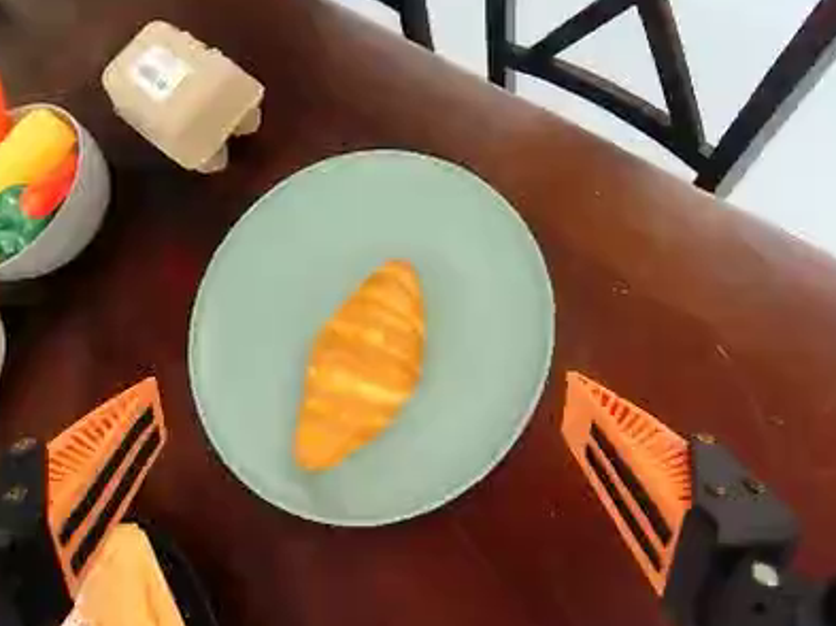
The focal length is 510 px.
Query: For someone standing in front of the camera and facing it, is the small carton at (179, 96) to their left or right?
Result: right
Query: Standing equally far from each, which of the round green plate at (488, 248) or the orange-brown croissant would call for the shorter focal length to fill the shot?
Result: the round green plate
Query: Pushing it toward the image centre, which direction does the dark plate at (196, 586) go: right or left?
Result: right
